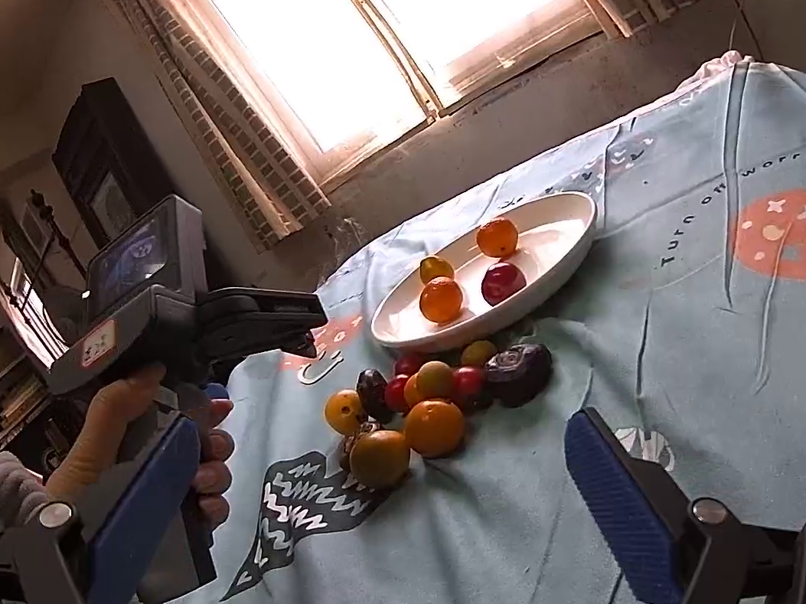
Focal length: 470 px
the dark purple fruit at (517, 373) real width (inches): 2
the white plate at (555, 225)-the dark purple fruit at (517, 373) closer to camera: dark purple fruit
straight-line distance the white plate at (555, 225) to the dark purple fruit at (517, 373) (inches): 10
